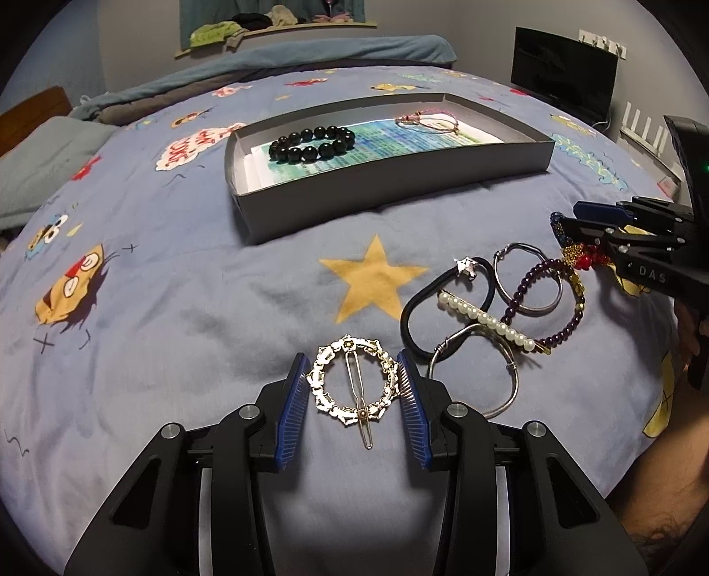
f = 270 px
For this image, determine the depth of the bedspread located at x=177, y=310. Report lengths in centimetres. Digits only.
12.0
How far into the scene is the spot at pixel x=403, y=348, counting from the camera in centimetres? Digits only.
12.0
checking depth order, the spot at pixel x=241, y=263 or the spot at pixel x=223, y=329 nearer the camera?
spot at pixel x=223, y=329
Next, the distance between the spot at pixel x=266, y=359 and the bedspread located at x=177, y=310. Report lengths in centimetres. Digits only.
5.7
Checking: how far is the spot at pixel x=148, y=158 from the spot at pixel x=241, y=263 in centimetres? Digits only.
37.9
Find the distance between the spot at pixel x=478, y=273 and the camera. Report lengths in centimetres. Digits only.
14.0
